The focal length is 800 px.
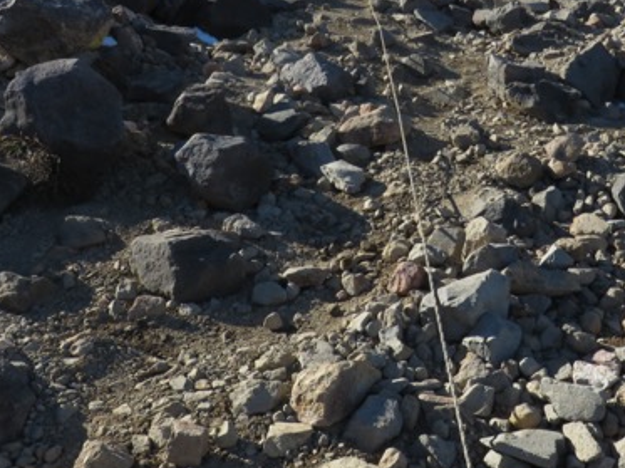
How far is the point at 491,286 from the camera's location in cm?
383

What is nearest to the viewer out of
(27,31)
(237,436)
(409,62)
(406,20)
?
(237,436)

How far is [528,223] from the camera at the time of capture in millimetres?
4553

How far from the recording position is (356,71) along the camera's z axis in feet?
22.3

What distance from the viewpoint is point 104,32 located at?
621 cm

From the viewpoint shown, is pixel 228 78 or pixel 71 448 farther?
pixel 228 78

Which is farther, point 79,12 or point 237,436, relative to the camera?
point 79,12

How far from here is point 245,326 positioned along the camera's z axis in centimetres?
404

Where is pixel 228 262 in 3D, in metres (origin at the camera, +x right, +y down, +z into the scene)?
(-0.41, 0.14, 4.24)

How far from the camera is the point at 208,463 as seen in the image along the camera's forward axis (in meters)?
3.25

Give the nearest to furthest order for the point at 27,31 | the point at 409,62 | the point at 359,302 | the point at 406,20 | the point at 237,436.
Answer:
the point at 237,436
the point at 359,302
the point at 27,31
the point at 409,62
the point at 406,20

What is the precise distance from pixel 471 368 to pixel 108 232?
7.35 ft

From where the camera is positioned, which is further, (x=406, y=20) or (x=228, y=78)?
(x=406, y=20)

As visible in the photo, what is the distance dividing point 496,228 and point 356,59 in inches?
129

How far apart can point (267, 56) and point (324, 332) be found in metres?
3.91

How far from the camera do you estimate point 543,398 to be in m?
3.37

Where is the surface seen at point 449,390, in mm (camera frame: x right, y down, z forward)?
(591, 661, 3442)

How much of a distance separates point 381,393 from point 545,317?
97 centimetres

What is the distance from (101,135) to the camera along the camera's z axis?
493 centimetres

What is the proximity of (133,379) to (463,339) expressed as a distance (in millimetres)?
1468

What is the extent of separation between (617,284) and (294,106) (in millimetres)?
2909

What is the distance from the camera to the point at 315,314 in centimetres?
408

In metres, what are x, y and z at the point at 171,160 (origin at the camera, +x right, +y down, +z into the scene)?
(-0.86, -0.47, 5.19)
